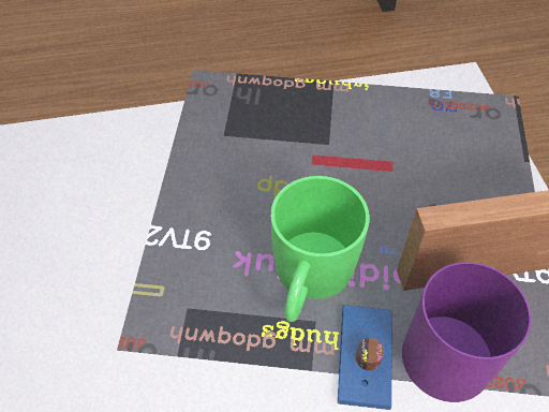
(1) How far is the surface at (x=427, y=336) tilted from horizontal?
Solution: 90°.
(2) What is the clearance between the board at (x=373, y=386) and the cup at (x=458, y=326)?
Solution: 1.0 centimetres.
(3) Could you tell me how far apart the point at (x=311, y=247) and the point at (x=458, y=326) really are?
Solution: 15.6 centimetres.
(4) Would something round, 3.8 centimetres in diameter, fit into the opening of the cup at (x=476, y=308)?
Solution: Yes.
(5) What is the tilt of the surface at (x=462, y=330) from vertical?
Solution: 90°.
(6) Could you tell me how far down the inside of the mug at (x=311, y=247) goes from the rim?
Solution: 8.2 centimetres.
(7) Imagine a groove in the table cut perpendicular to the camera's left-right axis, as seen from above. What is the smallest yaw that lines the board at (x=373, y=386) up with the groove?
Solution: 6°.
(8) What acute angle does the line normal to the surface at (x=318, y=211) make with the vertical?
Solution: 86°.
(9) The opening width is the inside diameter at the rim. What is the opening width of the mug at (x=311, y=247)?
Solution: 7.9 centimetres.
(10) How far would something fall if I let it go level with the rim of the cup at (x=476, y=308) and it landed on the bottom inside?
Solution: 9.4 centimetres.
